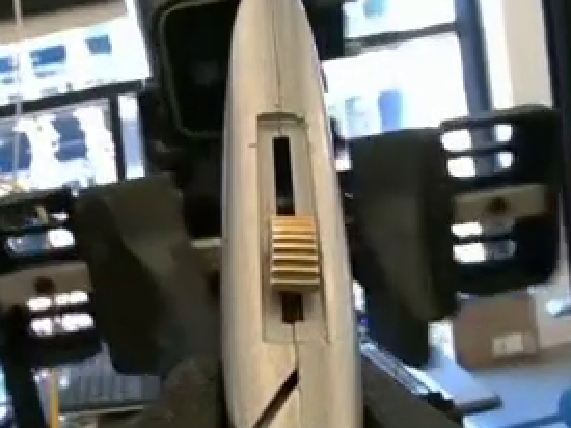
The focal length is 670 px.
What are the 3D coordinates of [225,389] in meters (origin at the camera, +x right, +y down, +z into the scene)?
(-0.008, 0.024, 0.092)

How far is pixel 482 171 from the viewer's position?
0.232 metres

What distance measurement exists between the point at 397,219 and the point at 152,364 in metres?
0.084

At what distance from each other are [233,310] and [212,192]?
136 mm

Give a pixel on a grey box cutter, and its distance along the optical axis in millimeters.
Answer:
(289, 289), 92 millimeters

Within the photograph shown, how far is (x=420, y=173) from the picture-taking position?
8.14 inches

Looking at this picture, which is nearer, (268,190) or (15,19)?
(268,190)

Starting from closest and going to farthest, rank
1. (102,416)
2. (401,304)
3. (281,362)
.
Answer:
1. (281,362)
2. (401,304)
3. (102,416)

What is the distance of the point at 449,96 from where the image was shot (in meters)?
3.402

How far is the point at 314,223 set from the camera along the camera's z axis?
97mm

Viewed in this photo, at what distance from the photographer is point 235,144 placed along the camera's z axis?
0.105 meters

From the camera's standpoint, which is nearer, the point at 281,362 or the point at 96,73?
the point at 281,362

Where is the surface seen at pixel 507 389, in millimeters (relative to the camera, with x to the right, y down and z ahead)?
(955, 767, 2992)

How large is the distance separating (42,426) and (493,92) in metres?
2.793

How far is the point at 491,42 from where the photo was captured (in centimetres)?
327.7

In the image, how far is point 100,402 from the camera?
104.7 centimetres

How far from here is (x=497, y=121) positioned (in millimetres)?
228

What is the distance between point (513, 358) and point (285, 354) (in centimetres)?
340.6
